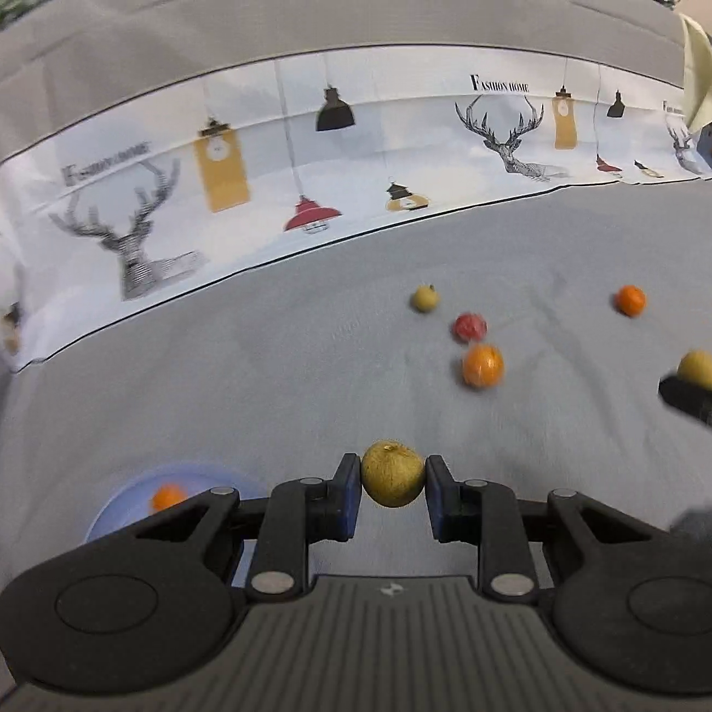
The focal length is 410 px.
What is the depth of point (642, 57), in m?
0.593
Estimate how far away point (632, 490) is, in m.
0.302
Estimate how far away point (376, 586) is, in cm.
6.0
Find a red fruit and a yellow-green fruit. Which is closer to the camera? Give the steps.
Red fruit: pixel (469, 327), depth ≈ 39.6 cm
Yellow-green fruit: pixel (393, 470), depth ≈ 12.9 cm
Compare the depths: 12.9 < 39.6
Closer: yellow-green fruit
